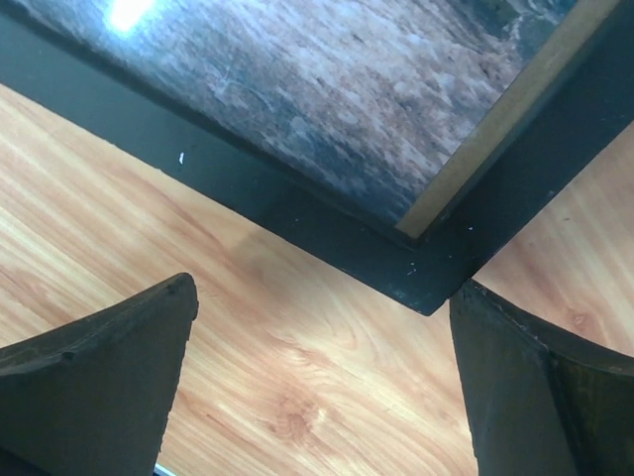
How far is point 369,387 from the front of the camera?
197mm

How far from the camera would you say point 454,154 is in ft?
0.415

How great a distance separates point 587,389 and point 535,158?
7.4 centimetres

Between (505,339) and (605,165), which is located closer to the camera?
(505,339)

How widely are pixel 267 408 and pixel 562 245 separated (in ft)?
0.521

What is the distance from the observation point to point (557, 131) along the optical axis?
4.44 inches

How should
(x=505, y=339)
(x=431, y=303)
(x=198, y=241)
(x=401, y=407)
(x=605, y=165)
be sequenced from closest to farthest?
1. (x=505, y=339)
2. (x=605, y=165)
3. (x=431, y=303)
4. (x=198, y=241)
5. (x=401, y=407)

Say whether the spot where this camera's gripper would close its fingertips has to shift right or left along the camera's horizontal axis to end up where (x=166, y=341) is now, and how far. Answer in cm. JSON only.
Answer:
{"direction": "left", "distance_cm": 4.3}

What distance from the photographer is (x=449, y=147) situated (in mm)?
126

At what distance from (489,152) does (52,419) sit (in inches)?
4.87

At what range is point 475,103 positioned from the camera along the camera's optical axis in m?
0.118

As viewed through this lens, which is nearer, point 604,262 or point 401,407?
point 604,262

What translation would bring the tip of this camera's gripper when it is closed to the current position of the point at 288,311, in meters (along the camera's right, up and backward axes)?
(-0.011, -0.014, -0.030)

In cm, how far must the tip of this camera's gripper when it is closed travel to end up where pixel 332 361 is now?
5.8

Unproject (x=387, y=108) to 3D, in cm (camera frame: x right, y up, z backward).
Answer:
(2.1, 3.8, -12.3)

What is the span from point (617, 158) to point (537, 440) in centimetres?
8.9

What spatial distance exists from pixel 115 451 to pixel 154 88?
101 millimetres

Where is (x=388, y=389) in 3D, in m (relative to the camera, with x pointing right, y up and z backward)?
(0.033, -0.070, -0.195)

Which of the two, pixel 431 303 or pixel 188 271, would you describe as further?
pixel 188 271

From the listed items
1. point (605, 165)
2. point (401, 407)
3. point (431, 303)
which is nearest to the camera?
point (605, 165)

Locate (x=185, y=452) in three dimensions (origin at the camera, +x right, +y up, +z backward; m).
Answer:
(-0.079, -0.130, -0.259)

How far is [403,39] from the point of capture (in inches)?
4.44

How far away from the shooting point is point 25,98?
14.6 centimetres

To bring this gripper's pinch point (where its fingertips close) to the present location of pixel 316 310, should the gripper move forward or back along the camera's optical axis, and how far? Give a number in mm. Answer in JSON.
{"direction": "forward", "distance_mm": 27}

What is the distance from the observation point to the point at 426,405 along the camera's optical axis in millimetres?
197

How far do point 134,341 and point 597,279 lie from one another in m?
0.149

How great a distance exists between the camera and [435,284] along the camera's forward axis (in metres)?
0.142
